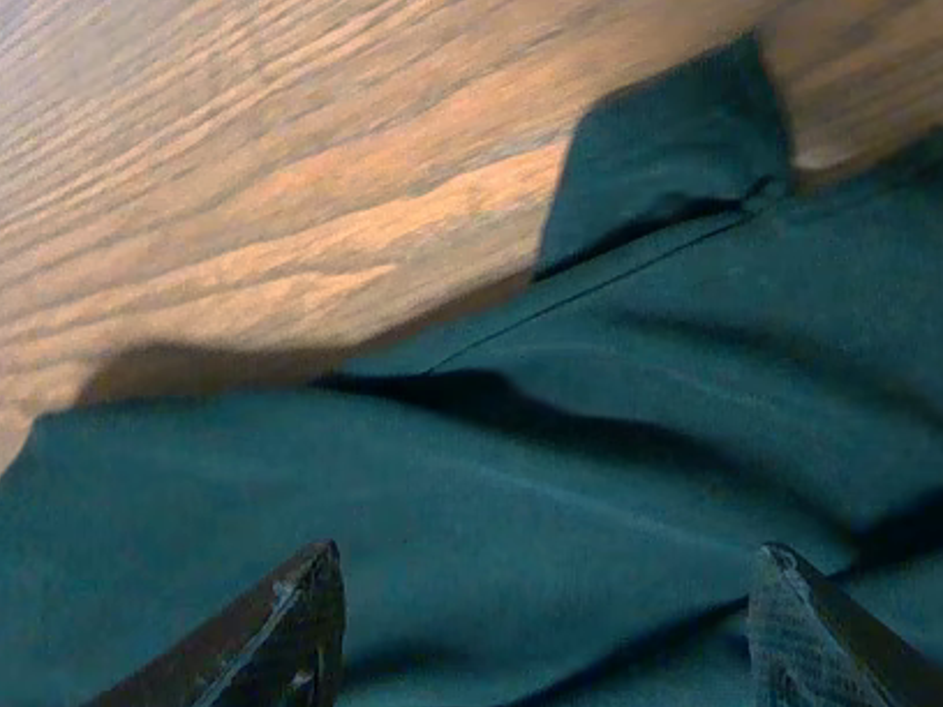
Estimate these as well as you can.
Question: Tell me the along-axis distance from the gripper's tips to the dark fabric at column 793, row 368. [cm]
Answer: Estimated 11.5 cm.

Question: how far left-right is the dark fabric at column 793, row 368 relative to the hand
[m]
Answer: Roughly 0.068 m to the right for the dark fabric at column 793, row 368.

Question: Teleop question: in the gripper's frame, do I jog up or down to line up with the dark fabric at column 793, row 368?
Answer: To aim directly at the dark fabric at column 793, row 368, the end effector must shift, in its own frame, down.

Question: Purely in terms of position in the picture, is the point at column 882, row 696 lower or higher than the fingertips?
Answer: In the picture, the point at column 882, row 696 appears lower than the fingertips.

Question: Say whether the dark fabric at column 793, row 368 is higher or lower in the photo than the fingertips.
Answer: The dark fabric at column 793, row 368 is higher in the photo.

